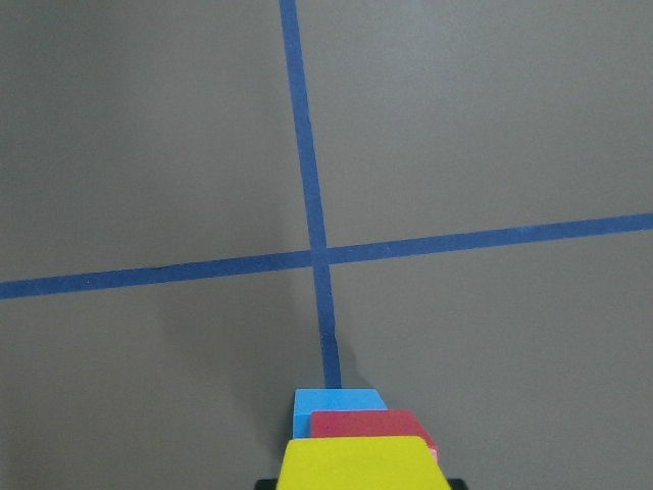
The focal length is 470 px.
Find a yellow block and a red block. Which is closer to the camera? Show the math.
Yellow block: pixel (334, 463), depth ≈ 15.6 cm
Red block: pixel (361, 423), depth ≈ 21.5 cm
Depths: 15.6 < 21.5
Closer to the camera: yellow block
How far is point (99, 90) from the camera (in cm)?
28.3
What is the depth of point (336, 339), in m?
0.282
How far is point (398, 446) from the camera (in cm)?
16.5
